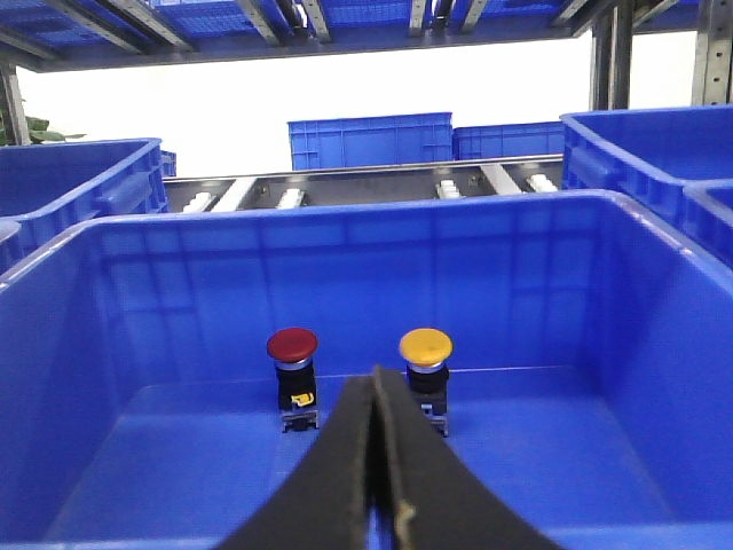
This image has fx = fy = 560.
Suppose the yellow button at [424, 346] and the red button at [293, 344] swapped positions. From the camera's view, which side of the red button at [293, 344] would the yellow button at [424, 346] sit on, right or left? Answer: Left
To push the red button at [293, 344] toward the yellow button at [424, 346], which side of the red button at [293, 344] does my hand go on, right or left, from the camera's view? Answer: Left
